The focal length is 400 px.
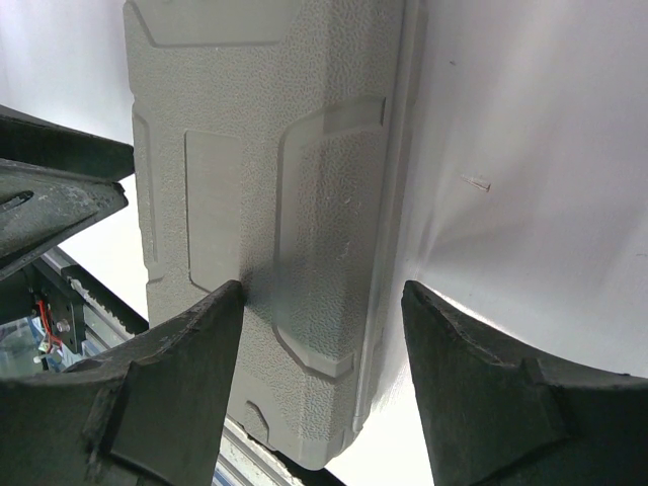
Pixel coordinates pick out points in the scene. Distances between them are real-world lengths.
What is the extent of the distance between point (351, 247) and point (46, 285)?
39.5cm

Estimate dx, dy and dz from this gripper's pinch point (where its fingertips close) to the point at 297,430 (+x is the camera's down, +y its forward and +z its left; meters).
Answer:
(0.056, 0.002, 0.010)

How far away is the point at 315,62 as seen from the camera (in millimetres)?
108

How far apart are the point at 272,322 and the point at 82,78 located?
0.247 m

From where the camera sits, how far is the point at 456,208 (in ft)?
0.464

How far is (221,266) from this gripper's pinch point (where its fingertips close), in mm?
42

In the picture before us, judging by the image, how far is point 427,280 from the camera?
6.09 inches

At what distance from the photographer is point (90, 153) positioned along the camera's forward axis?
0.203 meters

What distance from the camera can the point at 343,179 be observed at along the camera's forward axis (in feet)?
0.371

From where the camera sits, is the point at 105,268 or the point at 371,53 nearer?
the point at 371,53

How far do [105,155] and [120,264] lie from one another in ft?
0.412

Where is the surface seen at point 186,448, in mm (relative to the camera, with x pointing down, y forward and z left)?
(45, 87, 31)

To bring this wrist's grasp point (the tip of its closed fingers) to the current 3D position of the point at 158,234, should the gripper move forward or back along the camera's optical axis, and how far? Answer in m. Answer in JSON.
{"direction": "forward", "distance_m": 0.028}

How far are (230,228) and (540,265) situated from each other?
0.109 meters

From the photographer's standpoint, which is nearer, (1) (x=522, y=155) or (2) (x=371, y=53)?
(2) (x=371, y=53)

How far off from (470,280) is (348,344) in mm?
51

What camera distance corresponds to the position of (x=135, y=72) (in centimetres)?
15.7

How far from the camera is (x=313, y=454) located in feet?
0.495

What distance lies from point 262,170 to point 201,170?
32mm

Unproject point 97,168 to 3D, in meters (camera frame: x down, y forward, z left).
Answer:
(-0.039, 0.207, 0.121)

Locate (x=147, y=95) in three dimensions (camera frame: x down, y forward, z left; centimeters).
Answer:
(-5.8, 15.5, 7.1)

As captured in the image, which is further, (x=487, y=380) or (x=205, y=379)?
(x=205, y=379)

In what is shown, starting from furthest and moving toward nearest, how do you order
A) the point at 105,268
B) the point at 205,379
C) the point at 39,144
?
1. the point at 105,268
2. the point at 39,144
3. the point at 205,379

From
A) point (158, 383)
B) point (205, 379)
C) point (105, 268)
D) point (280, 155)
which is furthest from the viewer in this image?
point (105, 268)

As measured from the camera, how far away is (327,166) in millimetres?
113

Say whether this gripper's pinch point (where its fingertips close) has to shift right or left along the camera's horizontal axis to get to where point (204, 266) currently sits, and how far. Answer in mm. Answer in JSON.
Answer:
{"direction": "left", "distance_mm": 50}

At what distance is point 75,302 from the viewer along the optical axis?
1.197 ft
